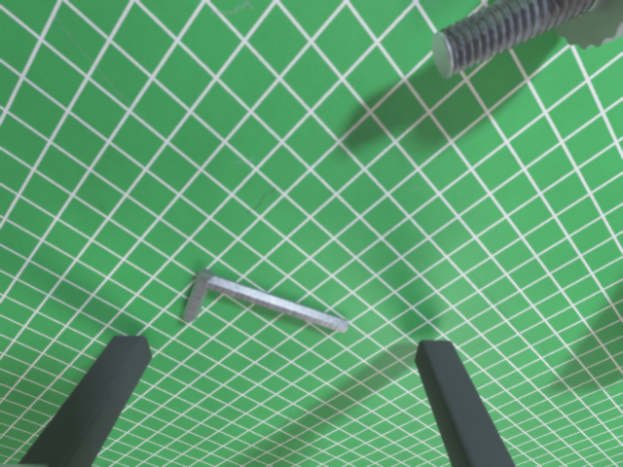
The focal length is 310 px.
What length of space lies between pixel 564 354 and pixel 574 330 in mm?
16

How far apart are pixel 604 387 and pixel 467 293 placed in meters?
0.11

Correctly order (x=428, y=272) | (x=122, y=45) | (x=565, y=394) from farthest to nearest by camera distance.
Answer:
(x=565, y=394) > (x=428, y=272) > (x=122, y=45)

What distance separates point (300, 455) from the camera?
182 millimetres

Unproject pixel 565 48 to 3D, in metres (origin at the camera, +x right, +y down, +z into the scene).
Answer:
(0.064, -0.047, 0.078)

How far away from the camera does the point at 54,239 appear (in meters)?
0.10

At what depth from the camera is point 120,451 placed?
176 millimetres

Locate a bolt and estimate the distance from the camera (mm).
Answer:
[522, 26], 62 mm

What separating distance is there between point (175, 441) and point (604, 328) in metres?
0.22

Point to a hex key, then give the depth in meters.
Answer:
(257, 297), 0.112 meters

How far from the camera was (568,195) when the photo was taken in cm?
9.9

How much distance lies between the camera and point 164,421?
0.16 meters

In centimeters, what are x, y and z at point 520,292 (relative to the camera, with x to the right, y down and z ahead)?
(8.1, 2.3, 12.0)

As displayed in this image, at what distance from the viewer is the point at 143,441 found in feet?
0.56

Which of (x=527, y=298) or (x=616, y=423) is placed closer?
(x=527, y=298)

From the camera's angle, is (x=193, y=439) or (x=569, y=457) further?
(x=569, y=457)

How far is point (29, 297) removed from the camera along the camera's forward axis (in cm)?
11.6

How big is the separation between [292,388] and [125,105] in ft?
0.44

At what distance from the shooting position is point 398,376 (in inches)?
5.71
